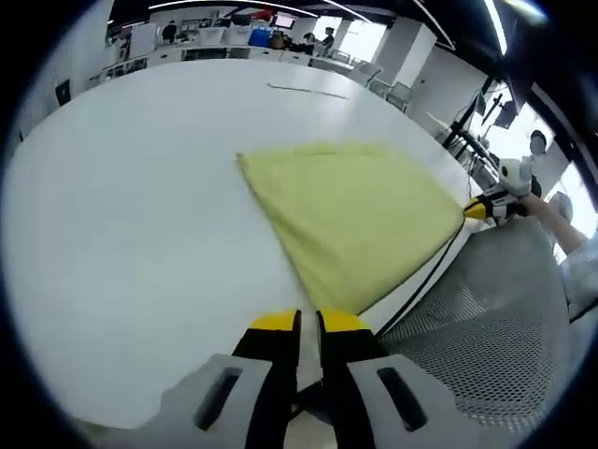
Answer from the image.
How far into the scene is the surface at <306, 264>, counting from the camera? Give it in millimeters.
163 mm
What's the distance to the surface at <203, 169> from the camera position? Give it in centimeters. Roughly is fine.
19 cm
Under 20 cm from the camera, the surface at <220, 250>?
yep
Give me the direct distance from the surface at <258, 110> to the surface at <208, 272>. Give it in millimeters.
312 mm
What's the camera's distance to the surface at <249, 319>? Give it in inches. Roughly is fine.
5 in
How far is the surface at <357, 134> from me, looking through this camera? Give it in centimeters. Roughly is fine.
38 cm
